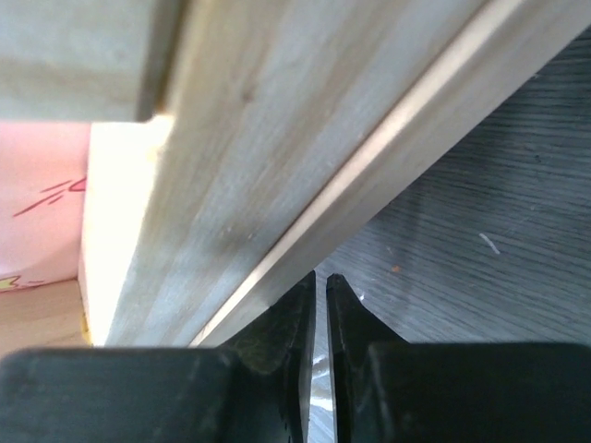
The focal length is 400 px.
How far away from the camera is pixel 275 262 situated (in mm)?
76

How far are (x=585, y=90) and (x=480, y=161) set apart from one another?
3.8cm

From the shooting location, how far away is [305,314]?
100mm

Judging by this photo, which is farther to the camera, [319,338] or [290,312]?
[319,338]

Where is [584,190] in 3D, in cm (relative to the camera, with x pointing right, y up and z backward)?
(8.5, 0.9, -11.0)

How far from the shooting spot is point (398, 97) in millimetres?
50

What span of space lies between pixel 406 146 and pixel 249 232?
0.03 metres

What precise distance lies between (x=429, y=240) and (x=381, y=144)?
0.12m

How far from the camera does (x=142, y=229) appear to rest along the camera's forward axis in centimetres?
5.1

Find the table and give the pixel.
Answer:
(320, 281)

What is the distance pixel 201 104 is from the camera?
0.04 metres

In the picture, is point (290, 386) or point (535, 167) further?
point (535, 167)

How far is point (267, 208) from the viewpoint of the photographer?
61 mm

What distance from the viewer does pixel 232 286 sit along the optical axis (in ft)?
0.27

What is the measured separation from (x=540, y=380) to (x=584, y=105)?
110mm

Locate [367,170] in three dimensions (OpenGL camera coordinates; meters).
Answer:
(0.011, 0.007, -0.058)

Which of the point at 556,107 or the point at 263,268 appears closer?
the point at 263,268

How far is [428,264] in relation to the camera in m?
0.16
